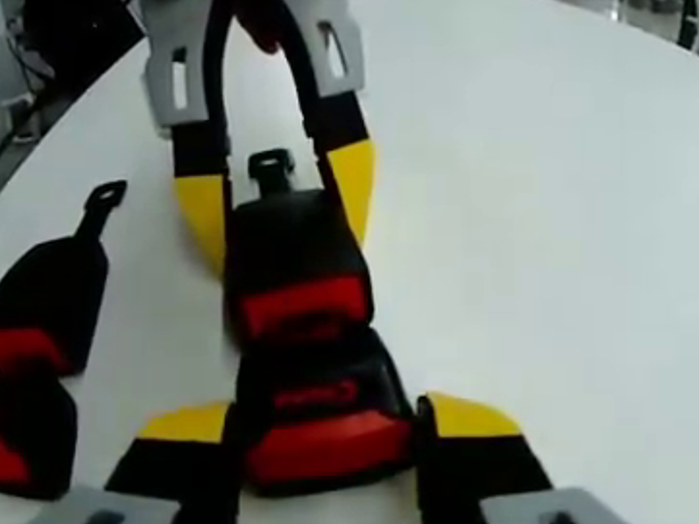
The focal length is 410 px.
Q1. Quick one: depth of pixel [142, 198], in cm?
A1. Around 23.0 cm.

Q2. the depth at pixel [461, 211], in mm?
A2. Around 207 mm.

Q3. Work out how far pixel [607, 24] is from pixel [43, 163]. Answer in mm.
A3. Around 1084 mm.

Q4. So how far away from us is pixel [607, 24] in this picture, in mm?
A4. Around 696 mm.

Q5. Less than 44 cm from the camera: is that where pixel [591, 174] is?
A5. Yes.

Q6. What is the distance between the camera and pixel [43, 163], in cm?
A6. Around 28.5 cm.

